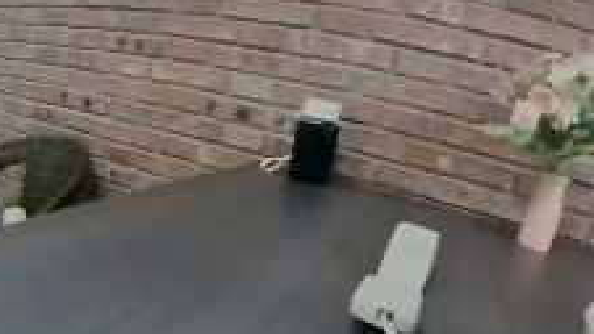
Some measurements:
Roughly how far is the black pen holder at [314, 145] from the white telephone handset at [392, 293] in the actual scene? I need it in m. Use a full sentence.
Between the black pen holder at [314, 145] and the white telephone handset at [392, 293], the distance is 0.480 meters.

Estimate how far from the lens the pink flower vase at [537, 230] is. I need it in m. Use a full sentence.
Along the camera's viewing axis, the pink flower vase at [537, 230] is 0.622 meters out.

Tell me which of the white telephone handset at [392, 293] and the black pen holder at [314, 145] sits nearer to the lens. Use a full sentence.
The white telephone handset at [392, 293] and the black pen holder at [314, 145] differ in depth, and the closer of them is the white telephone handset.

